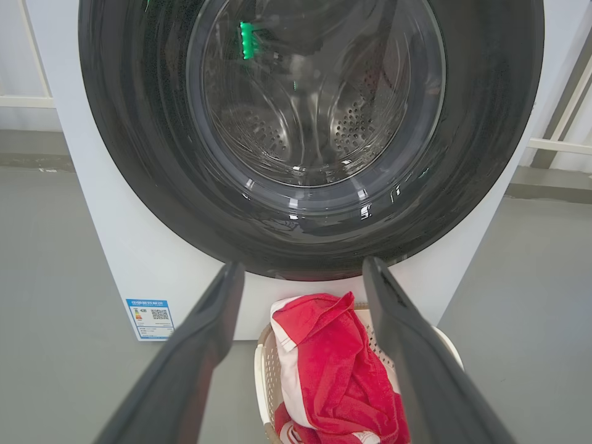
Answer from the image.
- How far away from the viewer does pixel (374, 171) sit, in centimetres? Roughly is fine.
= 41
- the depth at pixel (326, 49), in centimetres? Roughly is fine.
= 33
- Pixel (531, 195) — depth, in centimetres? Roughly is fine.
= 124
- depth of pixel (518, 335)
In centimetres, please. Roughly is fine.
= 63
- Check: pixel (570, 393) nearer than 30 cm to camera?
= no
- Is it pixel (8, 219) or pixel (303, 112) that's closer to the camera?
= pixel (303, 112)
